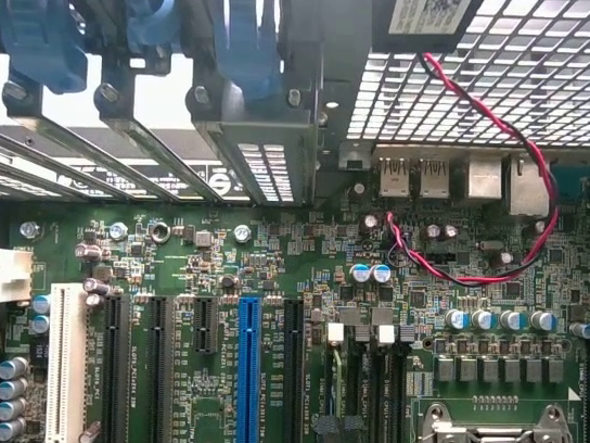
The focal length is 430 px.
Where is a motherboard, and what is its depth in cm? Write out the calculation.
Position in the image: (218, 330)
Edge pixels: (7, 356), (585, 345)
Size in the image = sqrt((585 - 7)**2 + (356 - 345)**2) = 578 px
Actual size ~ 27.7 cm
Depth = focal length * actual size / size in the image = 430 * 27.7 / 578 = 20.6 cm
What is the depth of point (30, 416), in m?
0.20
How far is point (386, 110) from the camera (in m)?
0.14
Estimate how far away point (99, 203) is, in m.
0.20
